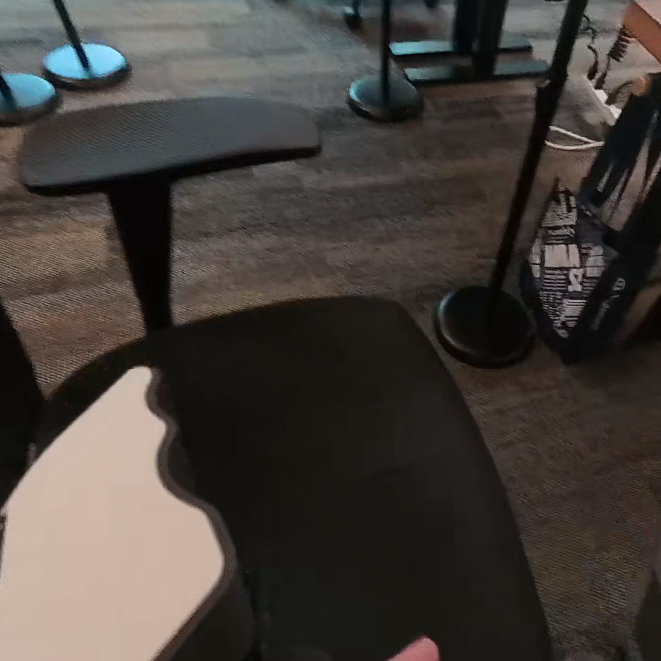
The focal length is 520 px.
<question>In terms of distance from the camera, does the point at (199, 286) exceed the point at (410, 382)? Return a boolean.</question>
<answer>True</answer>
<question>Looking at this photo, is the point at (100, 645) or the point at (171, 389) farther from where the picture was taken?</question>
<answer>The point at (171, 389) is the farther one.</answer>
<question>How far do you reckon the point at (207, 89) is from the point at (171, 389)? No need to be exact.</question>
<answer>approx 1.54 metres</answer>
<question>What is the distance between the camera and the point at (324, 463)? No need to be exact.</question>
<answer>It's about 0.55 metres away.</answer>
<question>Distance of the point at (13, 364) relative to the point at (324, 463)? No need to be exact.</question>
<answer>Close to 0.30 metres.</answer>
<question>What's the depth of the point at (207, 89) in this frame? No need to be exact.</question>
<answer>That's 1.90 metres.</answer>
<question>I'd like the distance from the camera to the point at (13, 364). No need to be exact.</question>
<answer>Its depth is about 0.57 metres.</answer>
